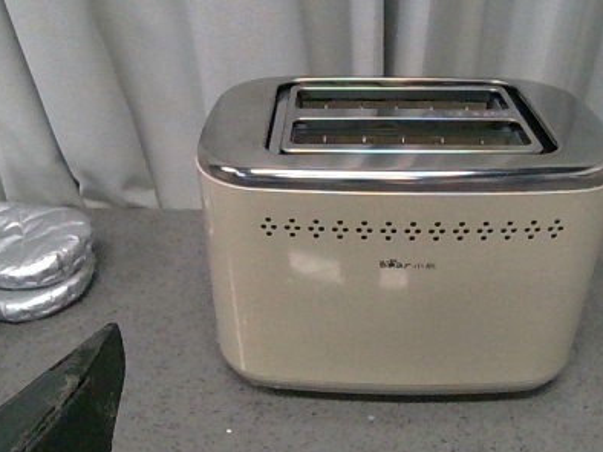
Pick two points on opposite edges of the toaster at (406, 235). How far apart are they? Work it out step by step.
True span ~ 22.6 cm
Edges: (207, 235), (602, 235)
Apparent span = 602 - 207 = 395 px
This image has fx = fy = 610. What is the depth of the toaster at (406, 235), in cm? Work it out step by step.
Depth = focal length * true span / apparent span = 610 * 22.6 / 395 = 34.9 cm
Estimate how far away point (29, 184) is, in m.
0.612
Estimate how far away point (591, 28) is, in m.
0.567
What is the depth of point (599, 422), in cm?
40.0
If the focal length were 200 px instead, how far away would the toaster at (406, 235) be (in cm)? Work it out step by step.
Depth = focal length * true span / apparent span = 200 * 22.6 / 395 = 11.4 cm
